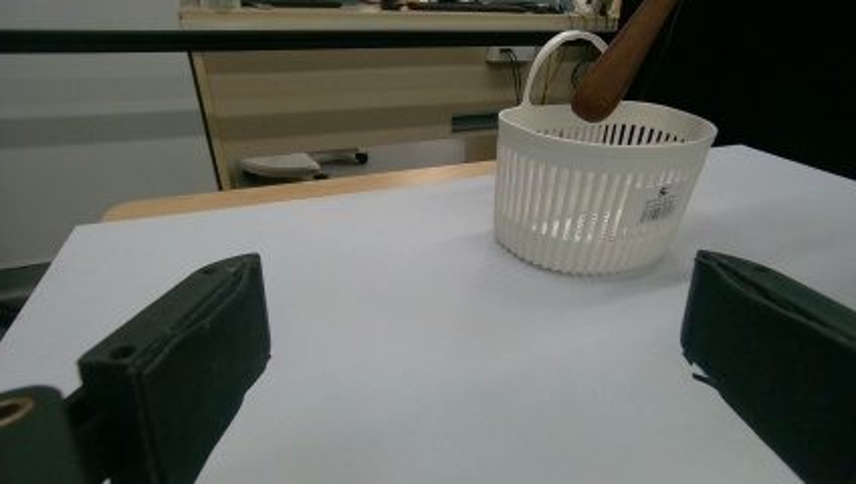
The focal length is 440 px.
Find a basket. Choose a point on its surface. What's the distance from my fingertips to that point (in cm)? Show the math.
Where the fingertips would meet: at (466, 271), depth: about 11.4 cm
Basket: at (596, 178), depth: about 27.9 cm
Ahead = object depth - fingertip depth = 27.9 - 11.4 = 16.5 cm
Right of the fingertips: about 9.7 cm
Down from the fingertips: about -4.8 cm
Straight-line distance = sqrt(ahead^2 + right^2 + down^2) = sqrt(16.5^2 + 9.7^2 + (-4.8)^2) = 19.7 cm
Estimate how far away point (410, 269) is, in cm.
32.3
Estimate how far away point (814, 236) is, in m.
0.38
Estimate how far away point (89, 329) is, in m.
0.26
